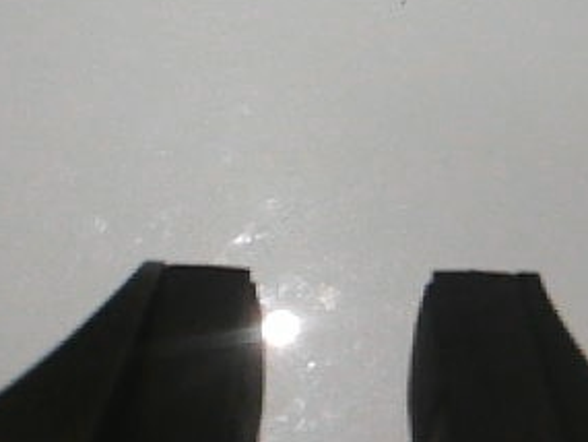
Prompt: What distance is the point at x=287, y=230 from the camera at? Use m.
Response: 0.524

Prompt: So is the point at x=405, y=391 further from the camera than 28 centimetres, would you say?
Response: yes

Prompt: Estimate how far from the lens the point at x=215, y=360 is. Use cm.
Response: 10.1

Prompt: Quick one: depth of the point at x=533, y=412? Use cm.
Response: 9.1

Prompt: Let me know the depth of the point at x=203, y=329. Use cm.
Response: 10.6

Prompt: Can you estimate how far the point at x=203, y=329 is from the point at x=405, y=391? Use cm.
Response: 37.0

